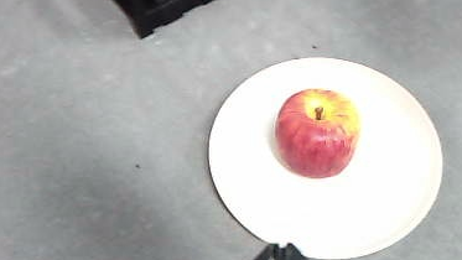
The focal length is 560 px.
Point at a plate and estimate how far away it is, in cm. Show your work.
Position in the image: (352, 214)
Edges: (209, 158), (441, 158)
Apparent span = 441 - 209 = 232 px
Real span ≈ 20.5 cm
Distance = focal length · real span / apparent span = 560 · 20.5 / 232 = 49.5 cm
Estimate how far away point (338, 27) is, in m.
0.59
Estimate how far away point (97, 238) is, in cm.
46.2
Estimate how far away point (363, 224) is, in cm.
47.0
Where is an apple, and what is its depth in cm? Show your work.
Position in the image: (316, 129)
Edges: (317, 89), (317, 177)
Apparent span = 177 - 89 = 88 px
Real span ≈ 7.5 cm
Distance = focal length · real span / apparent span = 560 · 7.5 / 88 = 47.7 cm
